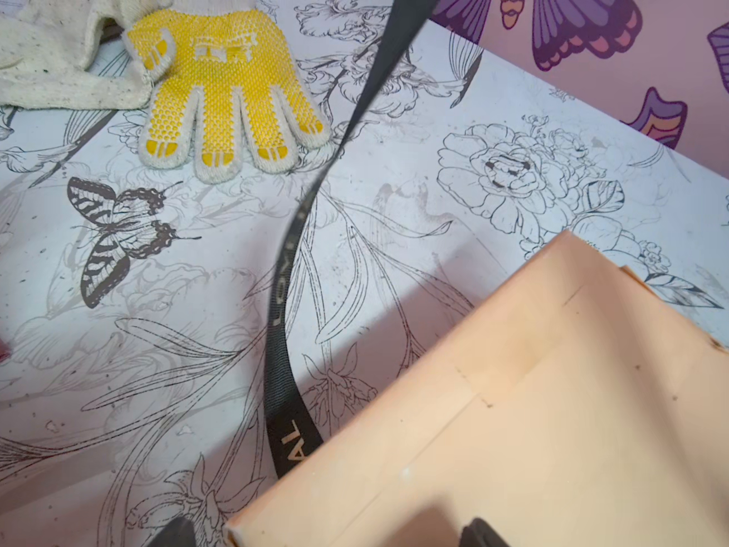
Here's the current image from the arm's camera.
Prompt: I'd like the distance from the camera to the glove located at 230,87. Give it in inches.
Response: Estimated at 11 inches.

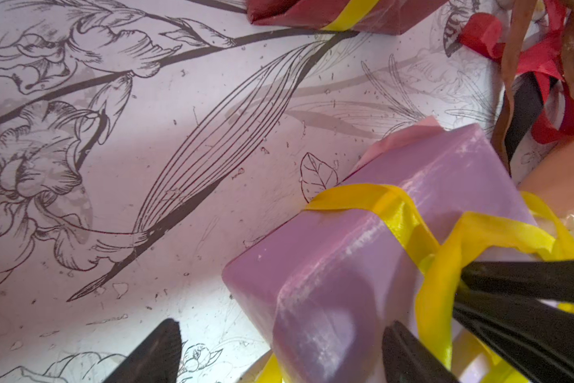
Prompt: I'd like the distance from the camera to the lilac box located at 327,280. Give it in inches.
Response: Estimated at 4 inches.

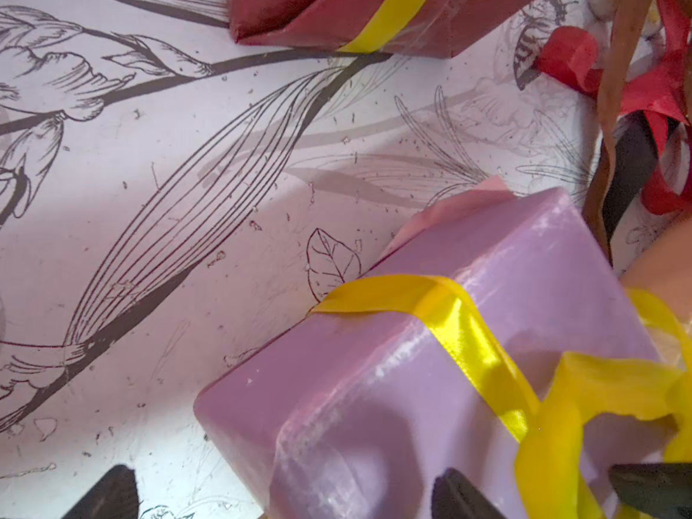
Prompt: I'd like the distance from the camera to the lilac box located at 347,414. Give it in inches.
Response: Estimated at 4 inches.

